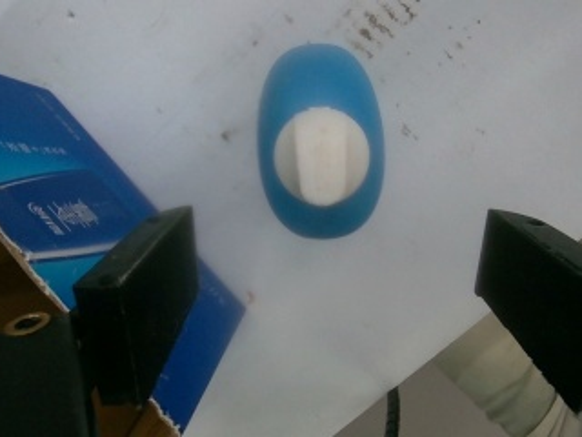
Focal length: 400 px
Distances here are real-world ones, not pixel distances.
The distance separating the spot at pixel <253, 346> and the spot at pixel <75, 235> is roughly 7.3 inches.
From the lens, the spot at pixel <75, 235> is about 8.4 inches away.
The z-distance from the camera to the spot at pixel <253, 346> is 13.6 inches.
